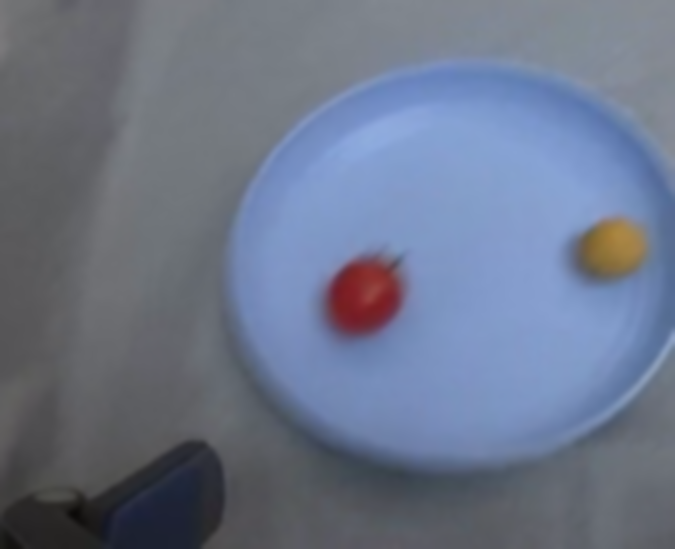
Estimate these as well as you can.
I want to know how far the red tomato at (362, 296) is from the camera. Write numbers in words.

Thirty-two centimetres

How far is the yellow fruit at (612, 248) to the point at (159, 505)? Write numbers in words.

Twenty-four centimetres

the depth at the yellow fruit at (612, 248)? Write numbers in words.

Thirty-one centimetres

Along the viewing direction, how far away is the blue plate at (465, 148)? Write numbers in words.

Thirty-six centimetres

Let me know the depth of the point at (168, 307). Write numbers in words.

Thirty-six centimetres

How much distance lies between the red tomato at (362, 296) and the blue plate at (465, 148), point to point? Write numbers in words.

Nine centimetres

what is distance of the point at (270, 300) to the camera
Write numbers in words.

Thirty-four centimetres

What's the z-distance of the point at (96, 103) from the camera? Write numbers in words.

Forty centimetres

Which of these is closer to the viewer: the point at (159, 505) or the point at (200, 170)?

The point at (159, 505)

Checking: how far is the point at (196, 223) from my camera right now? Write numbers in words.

Thirty-eight centimetres

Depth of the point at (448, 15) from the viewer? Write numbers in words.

Forty-two centimetres

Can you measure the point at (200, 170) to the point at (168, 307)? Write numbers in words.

Eight centimetres

